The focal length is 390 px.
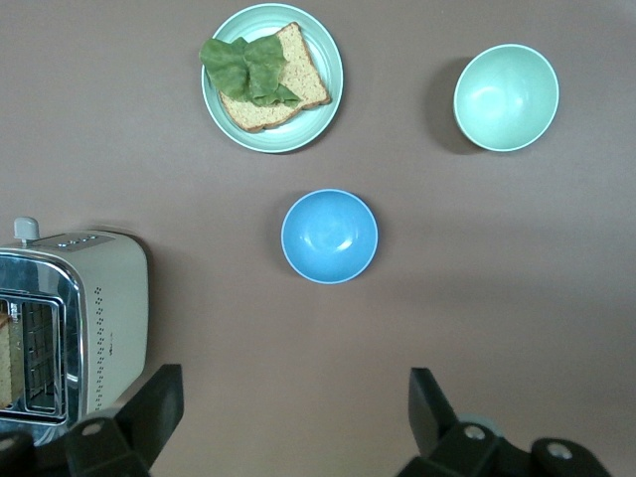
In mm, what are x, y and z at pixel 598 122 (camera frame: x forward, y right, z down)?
(551, 401, -174)

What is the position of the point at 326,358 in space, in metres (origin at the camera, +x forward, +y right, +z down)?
(0.627, 0.009, 0.188)

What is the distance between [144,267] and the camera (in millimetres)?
587

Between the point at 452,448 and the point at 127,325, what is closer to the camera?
the point at 452,448

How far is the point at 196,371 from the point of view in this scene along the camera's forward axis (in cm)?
64.0

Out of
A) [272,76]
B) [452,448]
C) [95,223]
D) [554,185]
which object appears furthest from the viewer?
[95,223]

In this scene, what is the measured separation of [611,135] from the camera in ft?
1.815

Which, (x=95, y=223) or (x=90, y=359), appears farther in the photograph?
(x=95, y=223)

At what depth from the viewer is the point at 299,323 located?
2.033 ft

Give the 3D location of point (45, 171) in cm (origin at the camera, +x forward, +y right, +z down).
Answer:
(59.3, -42.9, -11.1)

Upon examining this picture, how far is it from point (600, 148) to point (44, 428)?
835 mm

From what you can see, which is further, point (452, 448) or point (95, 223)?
point (95, 223)

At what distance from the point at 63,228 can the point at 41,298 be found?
8.40 inches

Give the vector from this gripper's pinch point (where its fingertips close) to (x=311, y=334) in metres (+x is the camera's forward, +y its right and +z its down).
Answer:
(0.458, -0.005, 0.086)

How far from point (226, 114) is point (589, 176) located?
0.541m

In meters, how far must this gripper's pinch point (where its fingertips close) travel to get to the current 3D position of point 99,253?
0.436

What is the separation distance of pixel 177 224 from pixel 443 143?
1.387ft

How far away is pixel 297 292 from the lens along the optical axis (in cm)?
61.2

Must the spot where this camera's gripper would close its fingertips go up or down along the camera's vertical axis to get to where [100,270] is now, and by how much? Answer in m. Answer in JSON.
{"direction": "up", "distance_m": 0.027}

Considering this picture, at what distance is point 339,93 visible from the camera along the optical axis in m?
0.535

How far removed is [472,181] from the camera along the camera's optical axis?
0.572 m

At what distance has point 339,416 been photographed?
643 mm

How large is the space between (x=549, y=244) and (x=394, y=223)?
23.8cm

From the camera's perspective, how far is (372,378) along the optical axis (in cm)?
62.9

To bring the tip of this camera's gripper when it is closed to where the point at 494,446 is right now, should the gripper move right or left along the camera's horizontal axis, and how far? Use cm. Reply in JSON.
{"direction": "right", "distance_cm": 5.5}

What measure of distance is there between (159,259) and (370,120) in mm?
391

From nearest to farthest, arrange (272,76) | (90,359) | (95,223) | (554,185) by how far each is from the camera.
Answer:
(90,359) → (272,76) → (554,185) → (95,223)
